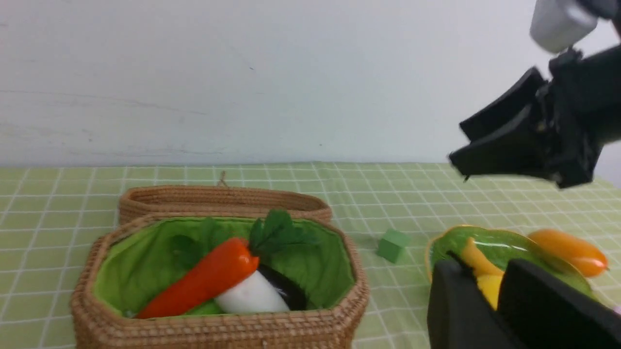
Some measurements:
Prompt: How far off is the spot at (x=96, y=15) from whoever took this picture (millimeters)?
Response: Around 610 millimetres

Prompt: Camera distance of the spot at (x=87, y=154) (millimeters)?
Response: Around 721 millimetres

Prompt: How much further from the lens than the spot at (x=75, y=157) is the spot at (x=528, y=212) (millimeters)?
Response: Around 154 millimetres

Prompt: closer one? the spot at (x=218, y=79) / the spot at (x=17, y=296)
Response: The spot at (x=17, y=296)

Prompt: The spot at (x=328, y=261) — depth (millimeters)?
Response: Around 473 millimetres

Prompt: Give an estimate of the distance between the spot at (x=17, y=296) and the spot at (x=75, y=157). [millimeters]
Response: Around 293 millimetres

